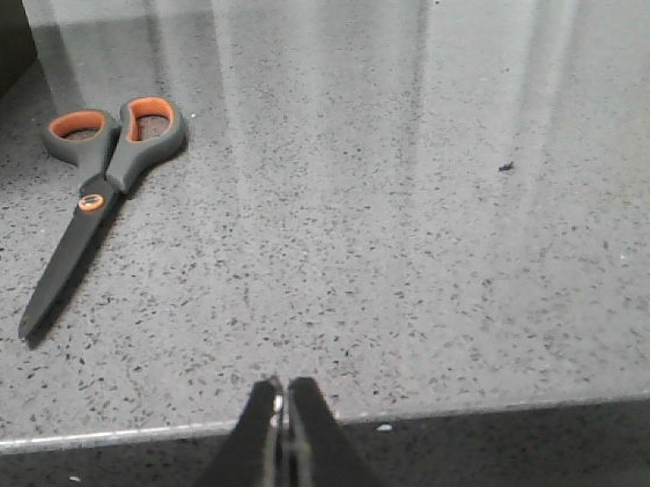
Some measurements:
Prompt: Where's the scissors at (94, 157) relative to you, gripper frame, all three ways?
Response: 3.6 inches to the left, 0.9 inches up, 7.3 inches forward.

